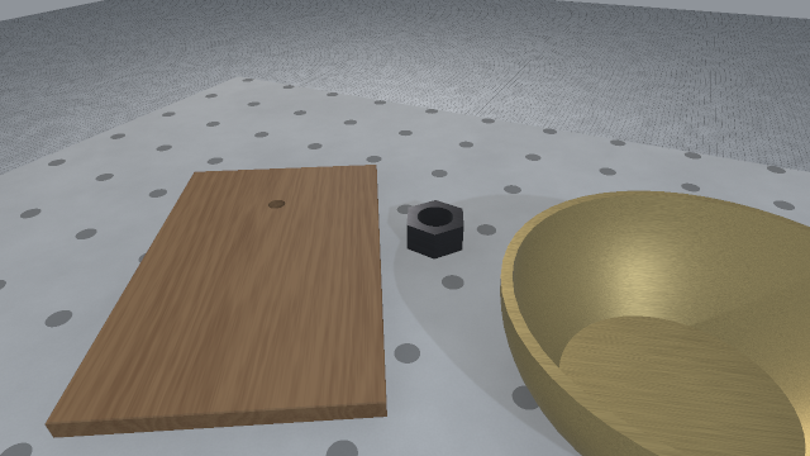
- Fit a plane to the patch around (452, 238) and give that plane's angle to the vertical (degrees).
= 0
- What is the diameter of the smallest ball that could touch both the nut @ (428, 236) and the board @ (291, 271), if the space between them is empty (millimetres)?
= 15
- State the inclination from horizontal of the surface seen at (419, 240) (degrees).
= 90
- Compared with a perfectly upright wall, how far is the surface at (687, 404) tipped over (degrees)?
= 90
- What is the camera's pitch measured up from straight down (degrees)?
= 56
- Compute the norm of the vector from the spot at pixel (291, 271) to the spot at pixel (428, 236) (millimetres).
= 76
